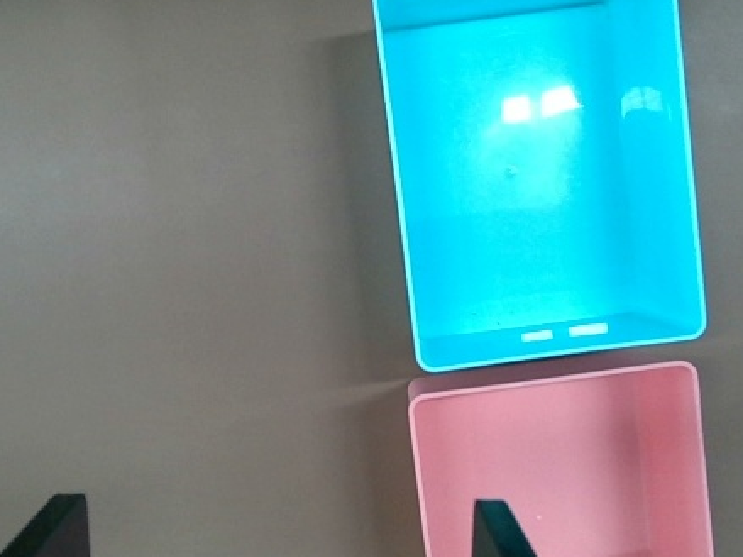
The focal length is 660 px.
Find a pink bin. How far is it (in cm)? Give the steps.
Pixel: (593, 457)
Endpoints: (425, 537), (706, 502)
Span in pixels = sqrt((706 - 425)^2 + (537 - 502)^2) = 283 px
True span: about 25.2 cm
Distance = focal length * true span / span in pixels = 660 * 25.2 / 283 = 58.8 cm
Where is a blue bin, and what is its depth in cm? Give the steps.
Pixel: (533, 78)
Endpoints: (395, 175), (688, 140)
Span in pixels = sqrt((688 - 395)^2 + (175 - 140)^2) = 295 px
True span: about 25.2 cm
Distance = focal length * true span / span in pixels = 660 * 25.2 / 295 = 56.4 cm
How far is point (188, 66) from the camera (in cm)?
62.6
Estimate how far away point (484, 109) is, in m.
0.628
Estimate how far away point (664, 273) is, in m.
0.582
